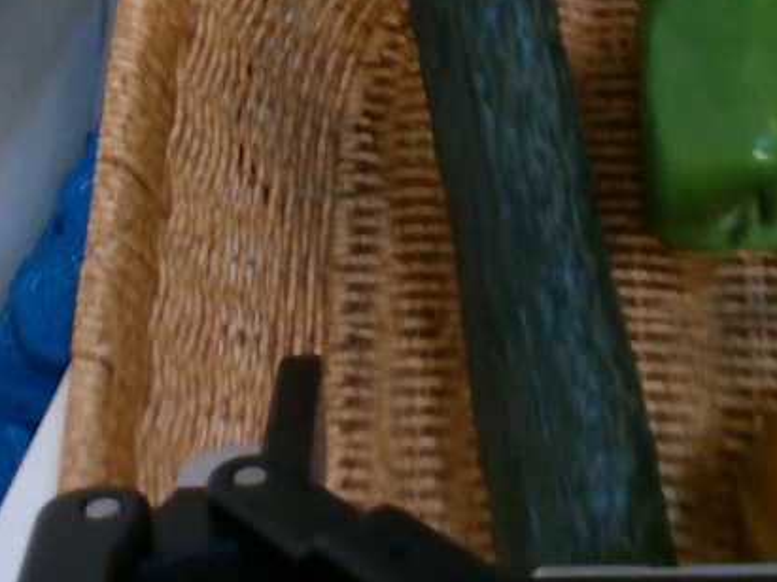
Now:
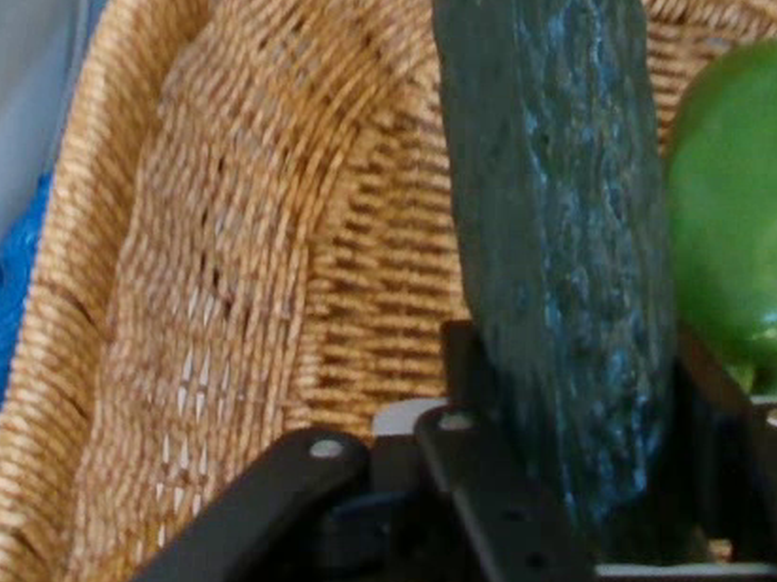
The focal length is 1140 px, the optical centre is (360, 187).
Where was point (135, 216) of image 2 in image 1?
[178, 108]
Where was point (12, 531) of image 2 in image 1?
[100, 360]
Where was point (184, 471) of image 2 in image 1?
[241, 330]
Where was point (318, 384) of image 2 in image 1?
[352, 252]
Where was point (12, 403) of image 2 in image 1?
[90, 258]
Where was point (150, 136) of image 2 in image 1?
[185, 40]
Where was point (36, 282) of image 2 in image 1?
[102, 160]
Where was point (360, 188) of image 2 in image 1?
[374, 80]
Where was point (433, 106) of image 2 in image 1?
hidden
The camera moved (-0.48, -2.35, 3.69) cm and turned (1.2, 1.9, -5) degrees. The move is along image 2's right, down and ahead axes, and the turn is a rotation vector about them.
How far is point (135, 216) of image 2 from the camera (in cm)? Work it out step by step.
Same point in image 1: (178, 108)
Lens distortion: small
Corrected for the turn = (178, 108) rotated by (-1.2, -1.9, 5) degrees = (146, 114)
Shift in y = 114 - 216 = -102 px
Pixels from centre = 114 - 187 = -73 px
Depth = (focal length * move down - pixels from centre * move ahead) / shift = (1140 * (-2.35) - (-73) * 3.69) / (-102) = (-2679 - (-269.37)) / (-102) = -2409.63 / (-102) = 23.6 cm
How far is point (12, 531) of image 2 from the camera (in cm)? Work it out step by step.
Same point in image 1: (100, 360)
Lens distortion: small
Corrected for the turn = (100, 360) rotated by (-1.2, -1.9, 5) degrees = (44, 361)
Shift in y = 361 - 531 = -170 px
Pixels from centre = 361 - 187 = 174 px
Depth = (focal length * move down - pixels from centre * move ahead) / shift = (1140 * (-2.35) - 174 * 3.69) / (-170) = (-2679 - 642.06) / (-170) = -3321.06 / (-170) = 19.5 cm
